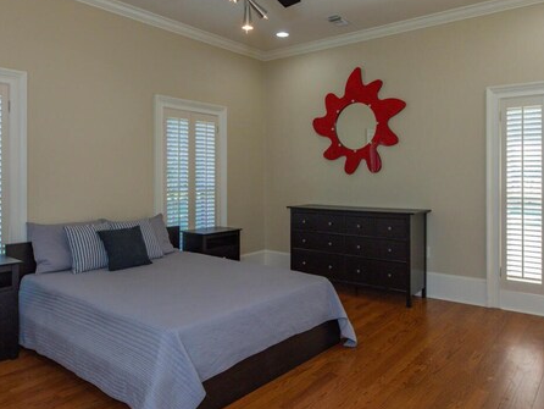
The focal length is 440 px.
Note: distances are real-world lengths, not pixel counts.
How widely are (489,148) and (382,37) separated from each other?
179cm

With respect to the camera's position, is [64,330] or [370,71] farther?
[370,71]

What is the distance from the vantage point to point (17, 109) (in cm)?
379

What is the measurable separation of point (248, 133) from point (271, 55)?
1.15m

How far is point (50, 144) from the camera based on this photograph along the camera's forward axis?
4.00m

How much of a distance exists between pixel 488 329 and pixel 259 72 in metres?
4.26

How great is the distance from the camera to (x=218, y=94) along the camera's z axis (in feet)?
18.1

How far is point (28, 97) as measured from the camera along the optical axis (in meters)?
3.85

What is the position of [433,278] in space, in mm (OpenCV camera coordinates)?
(1771, 806, 4807)

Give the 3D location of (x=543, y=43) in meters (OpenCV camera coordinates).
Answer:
(2.56, -1.52, 3.97)

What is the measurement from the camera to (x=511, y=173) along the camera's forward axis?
13.9 feet

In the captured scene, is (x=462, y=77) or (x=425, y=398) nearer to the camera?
(x=425, y=398)

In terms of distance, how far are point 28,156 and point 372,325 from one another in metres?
3.35

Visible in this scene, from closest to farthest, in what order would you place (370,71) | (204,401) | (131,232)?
1. (204,401)
2. (131,232)
3. (370,71)

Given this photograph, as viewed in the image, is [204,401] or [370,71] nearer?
[204,401]

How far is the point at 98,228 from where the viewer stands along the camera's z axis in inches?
156

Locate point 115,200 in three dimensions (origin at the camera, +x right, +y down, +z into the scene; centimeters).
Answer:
(-158, -5, 453)

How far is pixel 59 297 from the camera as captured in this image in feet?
10.4

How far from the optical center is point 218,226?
564 centimetres

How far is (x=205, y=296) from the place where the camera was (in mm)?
3010

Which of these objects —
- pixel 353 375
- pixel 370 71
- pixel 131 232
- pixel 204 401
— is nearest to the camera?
pixel 204 401

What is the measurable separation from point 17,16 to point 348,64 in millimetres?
3489

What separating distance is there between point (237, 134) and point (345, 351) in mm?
3295
